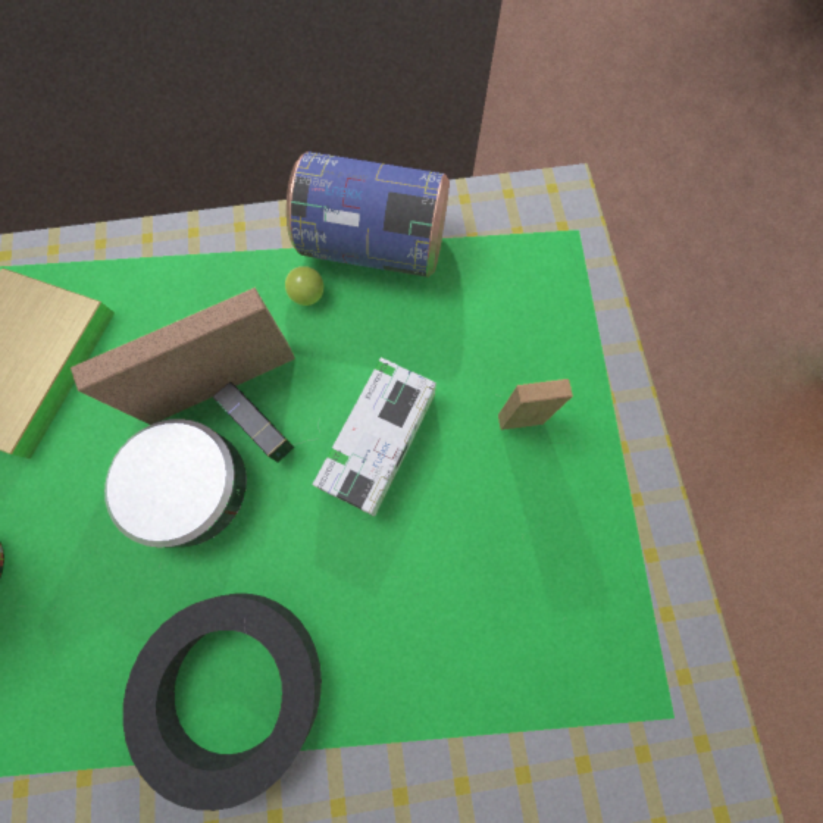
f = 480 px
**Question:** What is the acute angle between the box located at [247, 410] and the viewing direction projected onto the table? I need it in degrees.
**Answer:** ~46°

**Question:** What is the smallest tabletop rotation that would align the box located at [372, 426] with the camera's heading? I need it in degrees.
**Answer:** ~25°

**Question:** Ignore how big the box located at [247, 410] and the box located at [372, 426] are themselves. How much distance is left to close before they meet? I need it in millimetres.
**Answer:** ~32 mm

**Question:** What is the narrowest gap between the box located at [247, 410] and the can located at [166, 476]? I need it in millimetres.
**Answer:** ~14 mm

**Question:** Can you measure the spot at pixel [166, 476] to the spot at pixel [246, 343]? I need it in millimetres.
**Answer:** ~102 mm

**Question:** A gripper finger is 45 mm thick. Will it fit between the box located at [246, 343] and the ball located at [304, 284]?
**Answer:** no

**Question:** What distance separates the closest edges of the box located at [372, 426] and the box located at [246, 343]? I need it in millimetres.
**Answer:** ~66 mm

